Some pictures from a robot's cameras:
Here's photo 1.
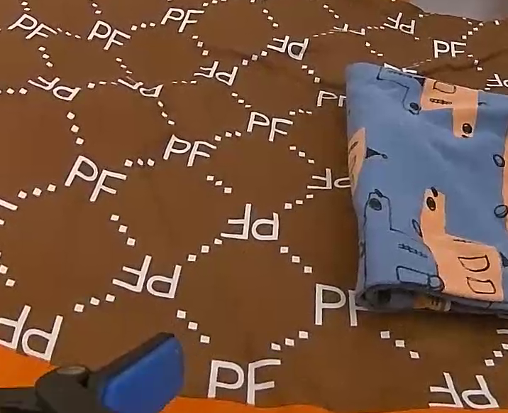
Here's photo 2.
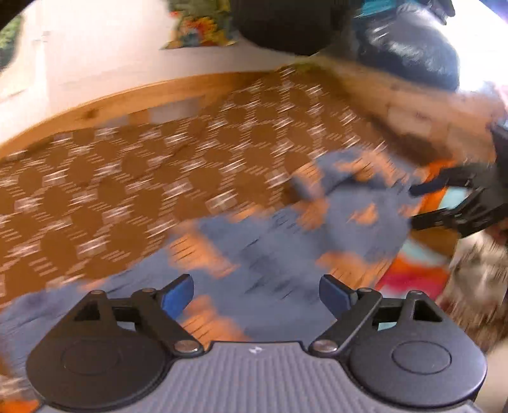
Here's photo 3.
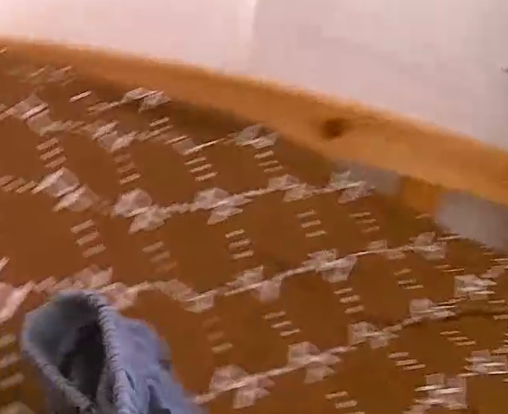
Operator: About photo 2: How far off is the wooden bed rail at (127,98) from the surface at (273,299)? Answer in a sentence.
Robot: distance from the surface at (273,299) to the wooden bed rail at (127,98) is roughly 46.3 cm
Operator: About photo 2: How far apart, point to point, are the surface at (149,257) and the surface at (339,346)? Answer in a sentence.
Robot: From the surface at (149,257) to the surface at (339,346) it is 22.7 cm.
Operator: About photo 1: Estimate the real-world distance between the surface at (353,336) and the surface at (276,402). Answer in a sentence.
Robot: The surface at (353,336) and the surface at (276,402) sit about 5.2 cm from each other.
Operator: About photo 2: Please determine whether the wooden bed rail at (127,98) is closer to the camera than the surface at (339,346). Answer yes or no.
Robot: No.
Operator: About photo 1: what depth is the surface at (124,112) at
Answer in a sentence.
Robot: The camera sees the surface at (124,112) at a depth of 33.9 cm.
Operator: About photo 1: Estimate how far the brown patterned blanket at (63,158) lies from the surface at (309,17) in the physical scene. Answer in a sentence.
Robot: The surface at (309,17) and the brown patterned blanket at (63,158) are 28.1 cm apart.
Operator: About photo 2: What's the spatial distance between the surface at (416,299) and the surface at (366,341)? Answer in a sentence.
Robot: The straight-line distance between the surface at (416,299) and the surface at (366,341) is 3.9 cm.
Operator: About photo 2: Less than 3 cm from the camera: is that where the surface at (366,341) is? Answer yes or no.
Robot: No.
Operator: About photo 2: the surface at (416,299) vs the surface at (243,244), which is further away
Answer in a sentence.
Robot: Between the surface at (416,299) and the surface at (243,244), the one lying at greater depth is the surface at (243,244).
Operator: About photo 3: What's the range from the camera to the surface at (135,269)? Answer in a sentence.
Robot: The distance between the lens and the surface at (135,269) is 33.8 cm.
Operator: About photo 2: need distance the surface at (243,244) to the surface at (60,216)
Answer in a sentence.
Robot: The actual distance between the surface at (243,244) and the surface at (60,216) is close to 25.5 cm.
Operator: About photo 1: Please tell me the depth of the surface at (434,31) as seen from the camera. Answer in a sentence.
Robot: The camera sees the surface at (434,31) at a depth of 49.1 cm.
